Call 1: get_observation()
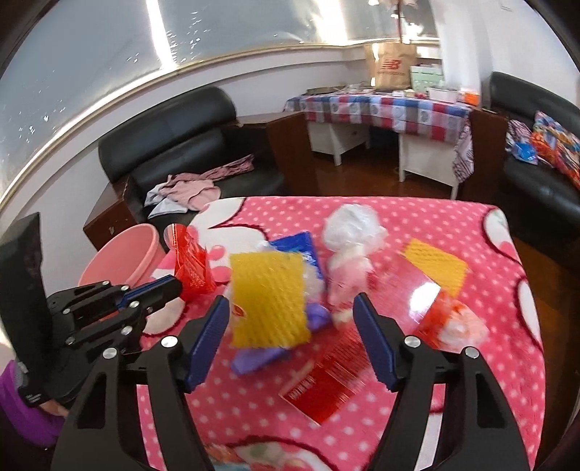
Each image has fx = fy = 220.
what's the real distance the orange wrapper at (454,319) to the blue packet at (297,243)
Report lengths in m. 0.178
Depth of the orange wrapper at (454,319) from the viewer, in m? 0.118
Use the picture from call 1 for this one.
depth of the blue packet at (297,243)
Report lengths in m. 0.251
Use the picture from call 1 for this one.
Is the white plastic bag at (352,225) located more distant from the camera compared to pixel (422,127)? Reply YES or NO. NO
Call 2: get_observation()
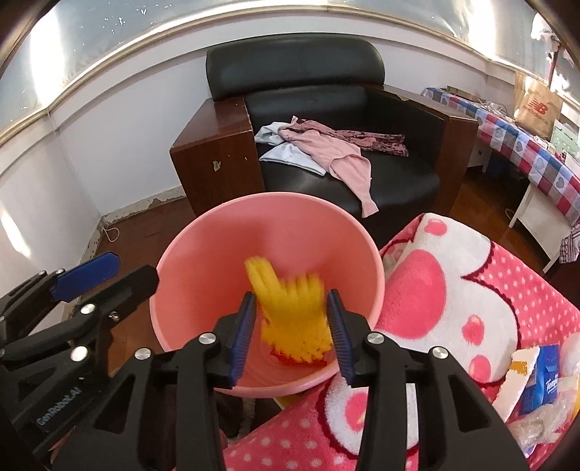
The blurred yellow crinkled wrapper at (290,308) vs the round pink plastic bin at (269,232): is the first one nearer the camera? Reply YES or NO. YES
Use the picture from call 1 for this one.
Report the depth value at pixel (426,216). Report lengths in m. 0.255
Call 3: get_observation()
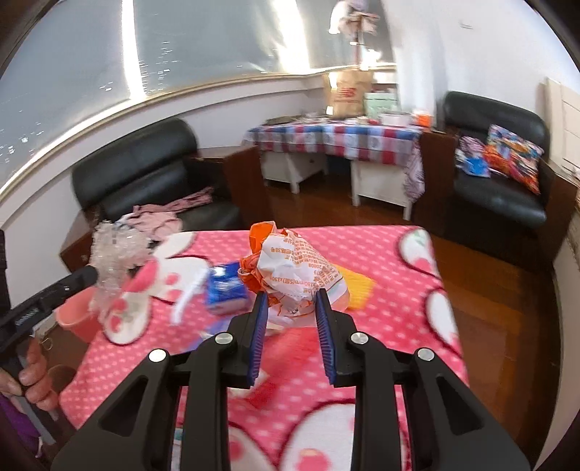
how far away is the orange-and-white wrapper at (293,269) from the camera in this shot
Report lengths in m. 0.115
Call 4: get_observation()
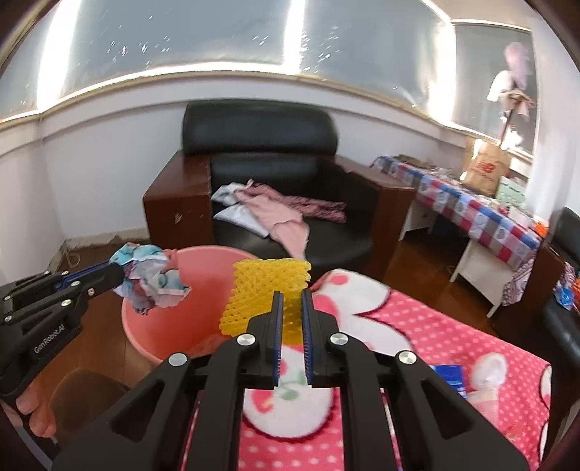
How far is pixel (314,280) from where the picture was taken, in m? 0.706
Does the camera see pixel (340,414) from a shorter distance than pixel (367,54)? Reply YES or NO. YES
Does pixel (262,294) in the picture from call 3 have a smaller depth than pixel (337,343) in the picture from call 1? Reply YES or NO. YES
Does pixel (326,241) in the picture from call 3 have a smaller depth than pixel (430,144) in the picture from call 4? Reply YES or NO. YES
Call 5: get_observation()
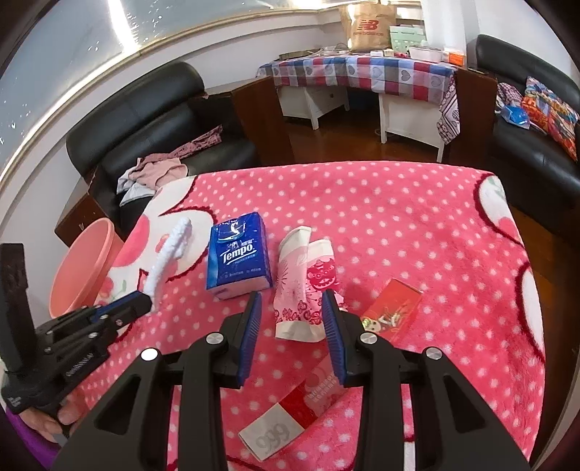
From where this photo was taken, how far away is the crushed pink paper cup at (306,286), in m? 0.140
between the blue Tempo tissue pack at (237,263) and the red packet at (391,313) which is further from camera blue Tempo tissue pack
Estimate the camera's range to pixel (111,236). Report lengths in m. 0.269
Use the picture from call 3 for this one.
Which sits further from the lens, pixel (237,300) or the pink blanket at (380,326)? pixel (237,300)
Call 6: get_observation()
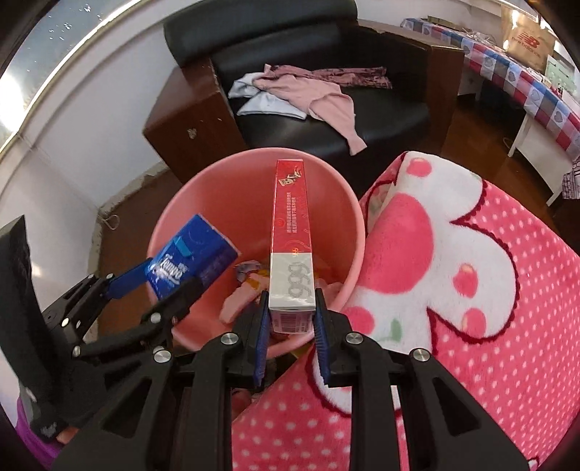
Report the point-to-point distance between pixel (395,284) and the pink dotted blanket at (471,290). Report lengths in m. 0.082
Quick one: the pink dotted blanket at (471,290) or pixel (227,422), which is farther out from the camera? pink dotted blanket at (471,290)
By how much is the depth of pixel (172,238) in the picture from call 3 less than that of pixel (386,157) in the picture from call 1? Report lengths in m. 1.101
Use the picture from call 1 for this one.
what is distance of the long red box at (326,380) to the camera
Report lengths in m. 0.129
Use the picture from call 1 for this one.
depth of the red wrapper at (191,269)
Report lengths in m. 0.188
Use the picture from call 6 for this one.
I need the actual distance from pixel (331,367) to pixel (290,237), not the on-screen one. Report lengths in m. 0.079
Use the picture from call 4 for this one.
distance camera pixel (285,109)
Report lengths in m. 1.012
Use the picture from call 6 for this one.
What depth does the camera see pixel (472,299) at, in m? 0.150
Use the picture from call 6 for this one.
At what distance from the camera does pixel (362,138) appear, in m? 0.495
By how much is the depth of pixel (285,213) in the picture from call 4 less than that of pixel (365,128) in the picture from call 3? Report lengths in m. 0.267
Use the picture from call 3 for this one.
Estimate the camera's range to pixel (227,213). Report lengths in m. 0.869
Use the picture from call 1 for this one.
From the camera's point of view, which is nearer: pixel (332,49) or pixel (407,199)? pixel (407,199)
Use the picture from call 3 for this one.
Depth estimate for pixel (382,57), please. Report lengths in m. 1.215
